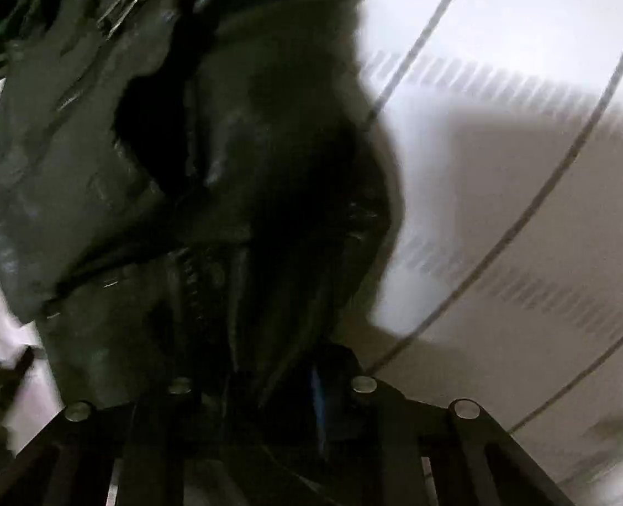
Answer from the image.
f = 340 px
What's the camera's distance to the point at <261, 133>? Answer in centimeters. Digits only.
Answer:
9.9
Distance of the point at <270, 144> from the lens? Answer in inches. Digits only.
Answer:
3.9
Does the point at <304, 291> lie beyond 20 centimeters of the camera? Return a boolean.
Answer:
false
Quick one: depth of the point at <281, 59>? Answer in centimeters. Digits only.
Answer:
9.9
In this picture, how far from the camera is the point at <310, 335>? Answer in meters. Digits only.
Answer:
0.107
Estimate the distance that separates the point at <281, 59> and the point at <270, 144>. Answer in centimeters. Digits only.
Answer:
3.0
